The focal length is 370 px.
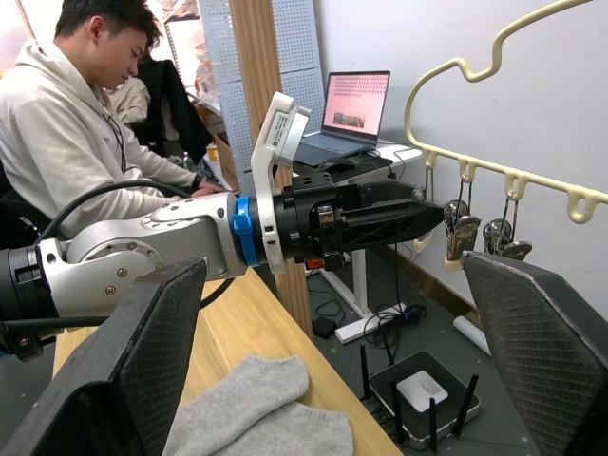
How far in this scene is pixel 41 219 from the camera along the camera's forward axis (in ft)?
3.01

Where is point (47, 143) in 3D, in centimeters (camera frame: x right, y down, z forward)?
(-55.5, -17.6, 79.3)

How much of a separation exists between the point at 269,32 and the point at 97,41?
52.4 cm

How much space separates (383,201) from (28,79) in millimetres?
902

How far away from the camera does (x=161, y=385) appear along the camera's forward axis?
0.07 metres

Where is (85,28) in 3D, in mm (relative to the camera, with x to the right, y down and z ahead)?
(-503, -452, 838)

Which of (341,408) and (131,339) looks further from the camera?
(341,408)

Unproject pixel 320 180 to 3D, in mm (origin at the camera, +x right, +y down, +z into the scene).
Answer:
(11, -30, 254)

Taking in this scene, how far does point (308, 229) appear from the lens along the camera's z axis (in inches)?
9.41

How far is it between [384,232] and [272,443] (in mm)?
266

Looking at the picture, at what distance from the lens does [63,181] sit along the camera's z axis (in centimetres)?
80.4

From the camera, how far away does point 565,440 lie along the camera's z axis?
0.221 ft

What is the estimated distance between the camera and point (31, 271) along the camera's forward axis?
213 millimetres

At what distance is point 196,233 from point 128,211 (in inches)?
26.50

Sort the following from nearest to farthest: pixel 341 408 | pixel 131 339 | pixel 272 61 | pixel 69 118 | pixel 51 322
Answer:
pixel 131 339 → pixel 51 322 → pixel 341 408 → pixel 272 61 → pixel 69 118

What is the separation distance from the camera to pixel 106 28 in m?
0.85

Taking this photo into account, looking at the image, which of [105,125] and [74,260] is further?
[105,125]

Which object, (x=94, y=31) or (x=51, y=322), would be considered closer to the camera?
(x=51, y=322)

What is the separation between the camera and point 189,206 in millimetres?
248

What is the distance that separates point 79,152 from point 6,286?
0.72 metres

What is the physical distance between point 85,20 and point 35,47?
12.6cm

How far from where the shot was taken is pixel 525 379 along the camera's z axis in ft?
0.25

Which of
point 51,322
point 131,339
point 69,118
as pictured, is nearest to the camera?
point 131,339
